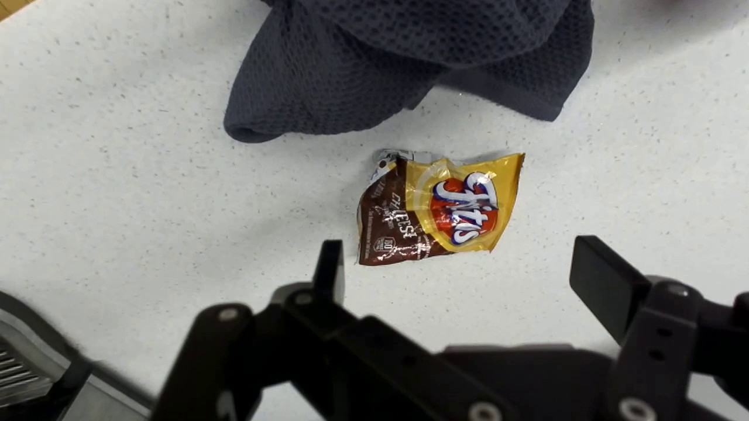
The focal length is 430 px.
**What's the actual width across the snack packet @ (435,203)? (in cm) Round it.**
Around 12 cm, I'd say.

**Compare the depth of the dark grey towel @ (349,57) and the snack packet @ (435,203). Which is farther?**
The snack packet, it's more distant.

